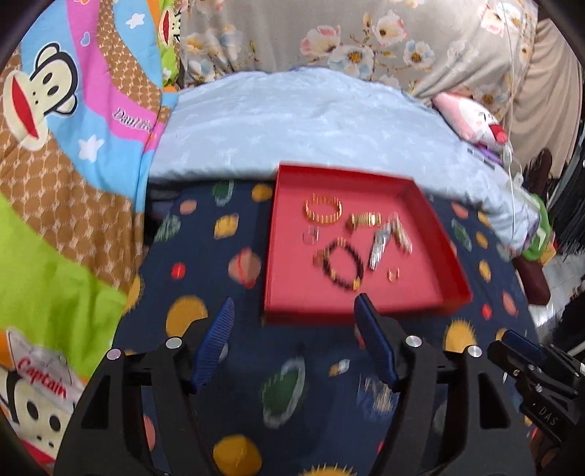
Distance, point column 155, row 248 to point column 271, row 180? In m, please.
0.222
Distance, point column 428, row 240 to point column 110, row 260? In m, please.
0.489
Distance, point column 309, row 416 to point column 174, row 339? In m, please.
0.171
